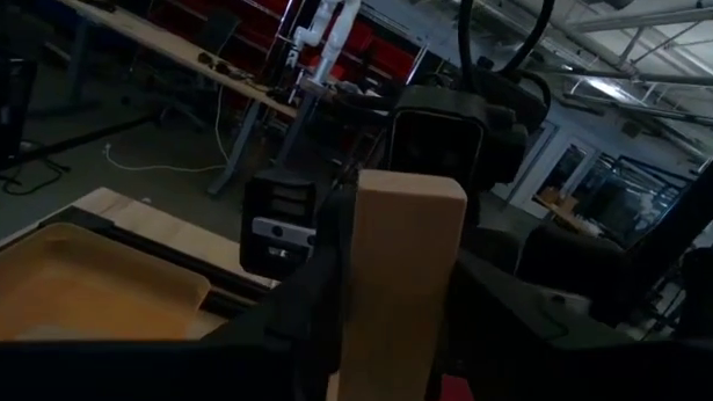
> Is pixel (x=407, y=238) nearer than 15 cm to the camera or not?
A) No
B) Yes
B
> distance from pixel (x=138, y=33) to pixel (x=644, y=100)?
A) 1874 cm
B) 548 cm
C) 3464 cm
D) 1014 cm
B
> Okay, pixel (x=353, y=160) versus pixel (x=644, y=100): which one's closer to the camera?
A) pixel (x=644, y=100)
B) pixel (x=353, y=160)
B
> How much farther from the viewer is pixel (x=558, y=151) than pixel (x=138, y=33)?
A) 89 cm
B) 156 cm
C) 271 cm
C
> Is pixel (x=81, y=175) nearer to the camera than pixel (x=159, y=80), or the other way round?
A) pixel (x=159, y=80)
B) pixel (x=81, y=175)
B
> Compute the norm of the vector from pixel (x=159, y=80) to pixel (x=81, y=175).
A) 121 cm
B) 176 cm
B
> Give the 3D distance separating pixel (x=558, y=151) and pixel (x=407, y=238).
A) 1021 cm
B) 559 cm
B
